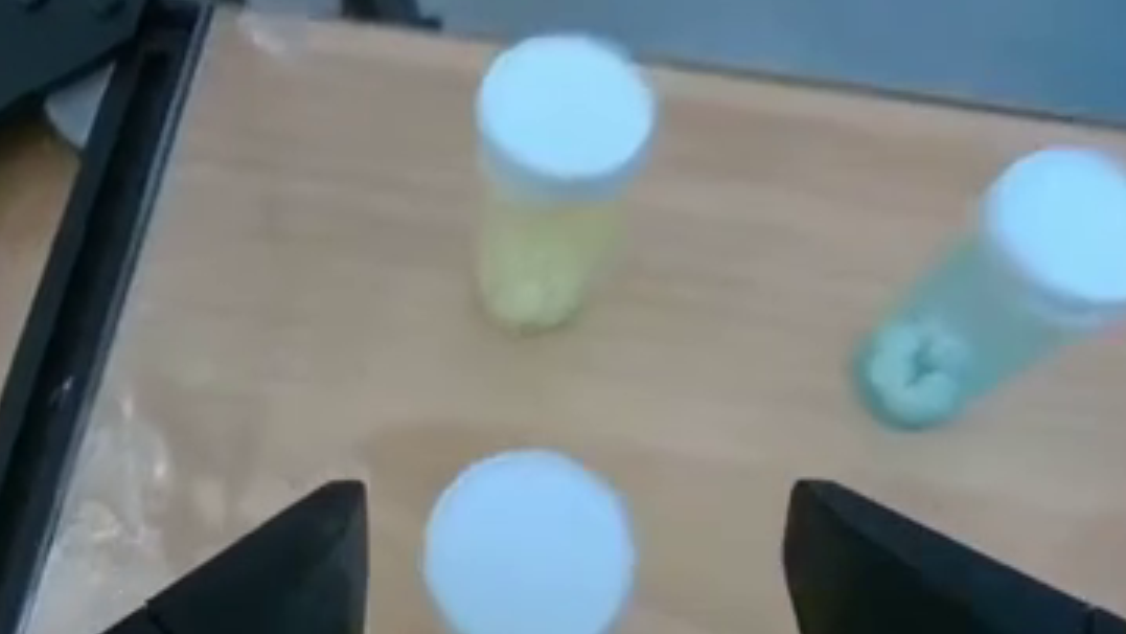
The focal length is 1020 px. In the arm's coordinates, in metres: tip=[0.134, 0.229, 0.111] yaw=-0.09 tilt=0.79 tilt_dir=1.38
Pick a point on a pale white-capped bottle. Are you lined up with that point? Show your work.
Pale white-capped bottle: pixel (528, 550)
Where the gripper would land if it went straight down: (545, 578)
Error right in the picture: about -0.001 m
Error up in the picture: about 0.003 m
Picture right, in the arm's axes = (cos(yaw), sin(yaw)) = (cos(-0.09), sin(-0.09)) = (0.996, -0.090)
Picture up, in the arm's axes = (-sin(yaw), cos(yaw)) = (0.090, 0.996)
Move = error right * picture right + error up * picture up = -0.001 * (0.996, -0.090) + 0.003 * (0.090, 0.996) = (-0.001, 0.003) m
Goal = tip + move = (0.134, 0.229) + (-0.001, 0.003) = (0.133, 0.232) m
Distance to move = sqrt((-0.001)^2 + 0.003^2) = 0.003 m
Lined up (within 0.02 m)? 0.003 < 0.02, so yes
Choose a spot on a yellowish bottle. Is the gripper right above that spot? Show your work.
Yellowish bottle: pixel (559, 183)
Where the gripper would land if it went straight down: (545, 578)
Error right in the picture: about 0.005 m
Error up in the picture: about 0.060 m
Picture right, in the arm's axes = (cos(yaw), sin(yaw)) = (cos(-0.09), sin(-0.09)) = (0.996, -0.090)
Picture up, in the arm's axes = (-sin(yaw), cos(yaw)) = (0.090, 0.996)
Move = error right * picture right + error up * picture up = 0.005 * (0.996, -0.090) + 0.060 * (0.090, 0.996) = (0.010, 0.059) m
Goal = tip + move = (0.134, 0.229) + (0.010, 0.059) = (0.144, 0.288) m
Distance to move = sqrt(0.010^2 + 0.059^2) = 0.060 m
Lined up (within 0.02 m)? 0.060 >= 0.02, so no
